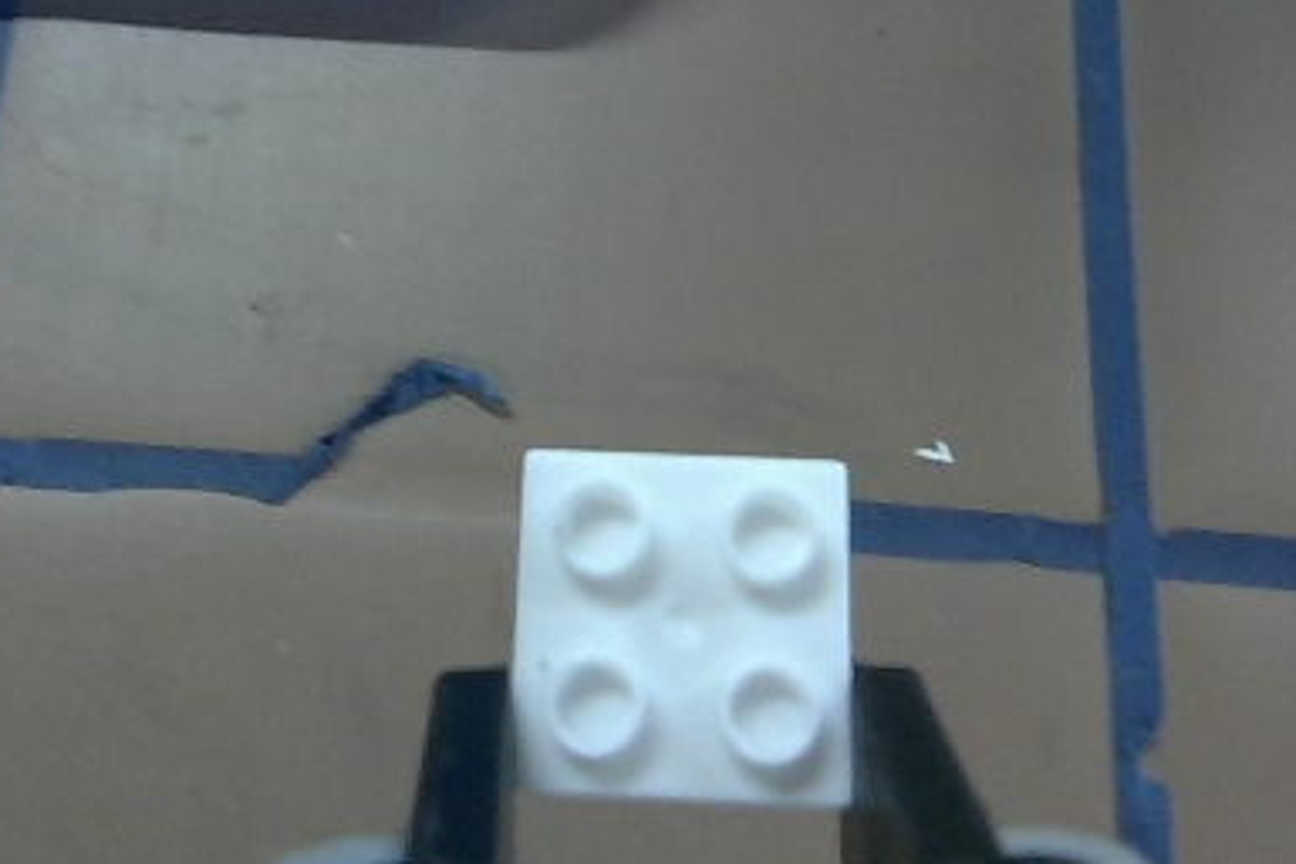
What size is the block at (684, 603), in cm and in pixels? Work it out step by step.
Physical size ≈ 3.1 cm
Opposite edges: (677, 796), (690, 456)
Size in the image = sqrt((690 - 677)^2 + (796 - 456)^2) = 340 px
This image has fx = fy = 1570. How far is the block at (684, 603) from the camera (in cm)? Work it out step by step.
Distance = focal length * physical size / size in the image = 1570 * 3.1 / 340 = 14.3 cm
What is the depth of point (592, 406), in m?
0.309
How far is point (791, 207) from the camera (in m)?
0.322
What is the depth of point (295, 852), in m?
0.281
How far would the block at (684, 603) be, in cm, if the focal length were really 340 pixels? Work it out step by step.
Distance = focal length * physical size / size in the image = 340 * 3.1 / 340 = 3.1 cm
